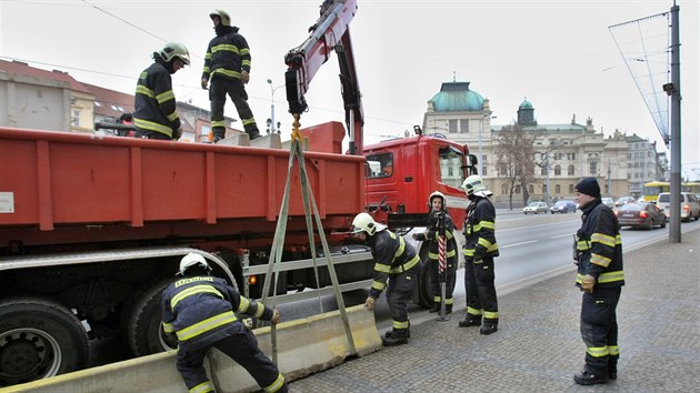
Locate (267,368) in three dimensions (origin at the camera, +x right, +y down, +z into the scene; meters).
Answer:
(-0.62, 1.29, 3.32)

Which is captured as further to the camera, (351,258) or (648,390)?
(351,258)

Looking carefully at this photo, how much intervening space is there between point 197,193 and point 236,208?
43cm

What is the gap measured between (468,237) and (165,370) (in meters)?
3.80

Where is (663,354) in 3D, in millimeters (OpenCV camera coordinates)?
(3134, 1581, 4422)

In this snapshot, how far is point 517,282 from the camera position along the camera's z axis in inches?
342

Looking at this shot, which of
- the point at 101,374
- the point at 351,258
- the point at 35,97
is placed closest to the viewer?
the point at 101,374

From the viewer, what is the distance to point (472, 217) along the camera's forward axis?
5.58m

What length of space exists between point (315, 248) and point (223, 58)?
8.37ft

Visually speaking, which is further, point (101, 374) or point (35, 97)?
point (35, 97)

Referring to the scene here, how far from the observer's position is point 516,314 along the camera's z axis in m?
6.10

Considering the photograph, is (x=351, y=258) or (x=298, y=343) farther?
(x=351, y=258)

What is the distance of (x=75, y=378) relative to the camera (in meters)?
2.96

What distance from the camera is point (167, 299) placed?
10.6ft

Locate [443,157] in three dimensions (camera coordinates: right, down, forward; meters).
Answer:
(1.52, -0.64, 7.16)

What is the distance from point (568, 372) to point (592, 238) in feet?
4.26

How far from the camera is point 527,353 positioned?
4.54m

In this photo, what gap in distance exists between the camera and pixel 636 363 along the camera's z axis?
422 centimetres

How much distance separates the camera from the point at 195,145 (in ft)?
13.1

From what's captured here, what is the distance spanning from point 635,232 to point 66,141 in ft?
72.4

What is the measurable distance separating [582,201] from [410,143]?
11.3ft

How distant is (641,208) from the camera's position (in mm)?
20562

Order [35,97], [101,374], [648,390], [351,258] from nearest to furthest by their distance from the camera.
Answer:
[101,374] < [648,390] < [35,97] < [351,258]
